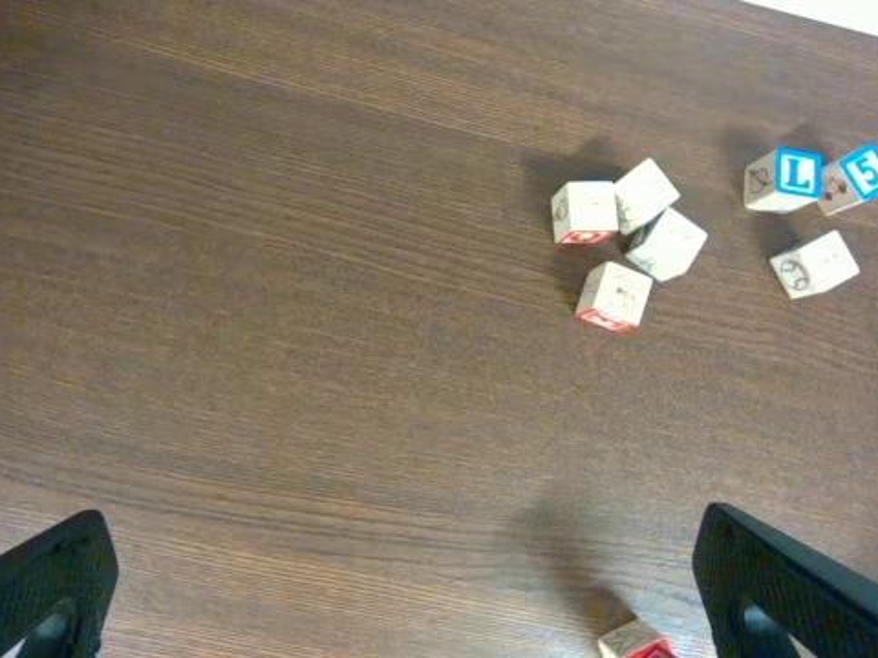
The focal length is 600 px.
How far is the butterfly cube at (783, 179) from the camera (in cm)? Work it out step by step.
Physical span ≈ 4.2 cm
Edges: (783, 147), (783, 212)
Span in the image = 212 - 147 = 65 px
Depth = focal length × physical span / span in the image = 600 × 4.2 / 65 = 38.8 cm
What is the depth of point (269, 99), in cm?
37.6
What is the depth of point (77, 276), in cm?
34.8
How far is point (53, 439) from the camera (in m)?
0.335
